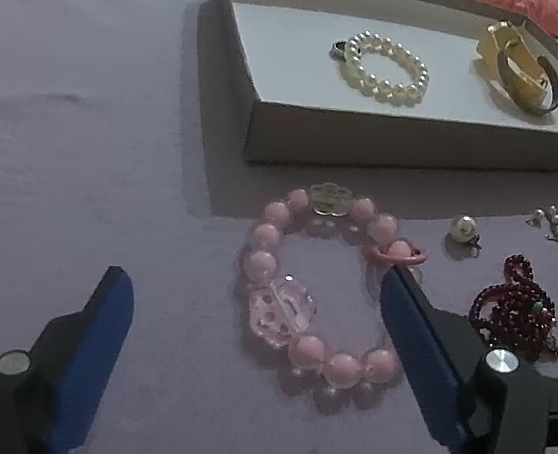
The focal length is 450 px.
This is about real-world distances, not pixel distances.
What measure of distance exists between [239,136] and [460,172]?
0.122 meters

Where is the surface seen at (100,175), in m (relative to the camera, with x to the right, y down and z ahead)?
(-0.077, -0.021, 0.183)

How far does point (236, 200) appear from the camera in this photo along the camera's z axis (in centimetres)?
19.0

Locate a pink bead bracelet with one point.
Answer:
(261, 264)

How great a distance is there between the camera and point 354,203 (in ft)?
0.627

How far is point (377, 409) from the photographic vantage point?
144 mm

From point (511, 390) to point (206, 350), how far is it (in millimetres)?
101

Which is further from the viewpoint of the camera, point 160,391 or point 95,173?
point 95,173

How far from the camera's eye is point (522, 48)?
318mm

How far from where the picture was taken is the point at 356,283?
6.90 inches

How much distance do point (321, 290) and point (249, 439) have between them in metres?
0.064

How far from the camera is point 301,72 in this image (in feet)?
0.864

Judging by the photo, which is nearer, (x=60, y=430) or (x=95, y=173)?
(x=60, y=430)

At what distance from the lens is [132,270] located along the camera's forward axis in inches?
6.25

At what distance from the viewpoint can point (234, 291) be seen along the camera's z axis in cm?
16.3

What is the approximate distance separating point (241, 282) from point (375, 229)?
6.1 cm

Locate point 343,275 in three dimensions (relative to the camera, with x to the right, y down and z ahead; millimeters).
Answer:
(26, 19, 177)

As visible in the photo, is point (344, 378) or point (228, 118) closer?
point (344, 378)
